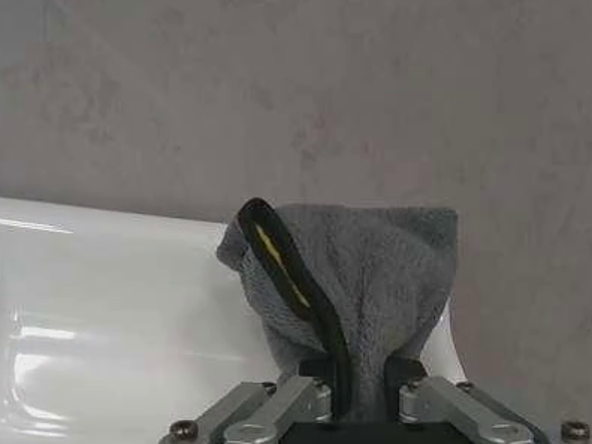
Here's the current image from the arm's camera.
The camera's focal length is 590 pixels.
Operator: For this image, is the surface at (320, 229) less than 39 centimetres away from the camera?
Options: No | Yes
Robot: Yes
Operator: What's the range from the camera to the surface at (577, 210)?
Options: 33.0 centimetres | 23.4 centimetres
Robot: 33.0 centimetres
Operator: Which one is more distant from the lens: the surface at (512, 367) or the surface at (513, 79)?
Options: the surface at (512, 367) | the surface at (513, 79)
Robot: the surface at (512, 367)
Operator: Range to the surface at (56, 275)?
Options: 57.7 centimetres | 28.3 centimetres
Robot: 28.3 centimetres
